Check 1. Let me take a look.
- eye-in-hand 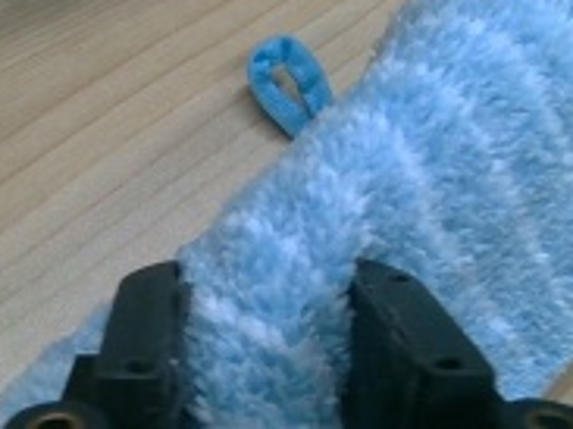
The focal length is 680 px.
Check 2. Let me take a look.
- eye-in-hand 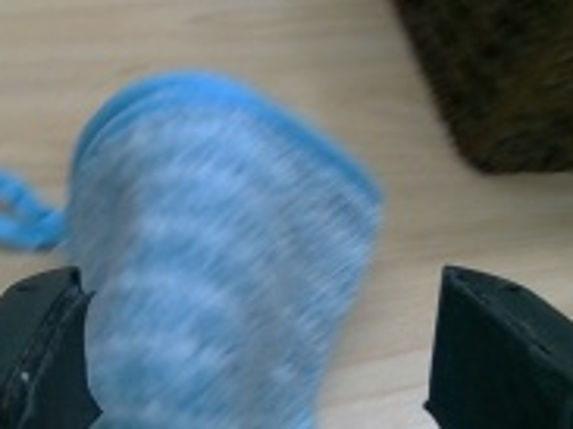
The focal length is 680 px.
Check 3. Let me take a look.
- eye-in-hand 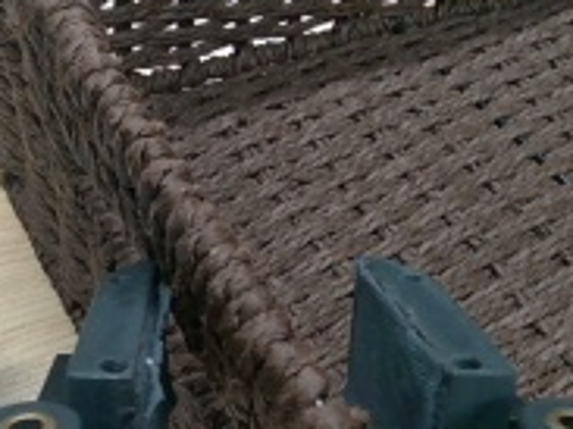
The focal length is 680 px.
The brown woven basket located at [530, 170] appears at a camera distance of 26.5 cm.
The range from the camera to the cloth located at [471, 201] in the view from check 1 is 11.8 cm.
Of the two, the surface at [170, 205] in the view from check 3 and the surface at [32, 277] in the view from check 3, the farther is the surface at [32, 277] in the view from check 3.
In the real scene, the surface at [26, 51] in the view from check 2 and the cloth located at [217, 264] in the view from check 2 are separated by 16.9 cm, point to point.
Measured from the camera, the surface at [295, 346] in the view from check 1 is 9.6 cm away.
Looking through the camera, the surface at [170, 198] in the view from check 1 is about 17.8 cm away.
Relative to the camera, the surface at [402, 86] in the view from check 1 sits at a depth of 12.2 cm.
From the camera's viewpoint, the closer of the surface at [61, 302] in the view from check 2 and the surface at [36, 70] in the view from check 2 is the surface at [61, 302] in the view from check 2.
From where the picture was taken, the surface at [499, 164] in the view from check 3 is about 26.5 cm away.
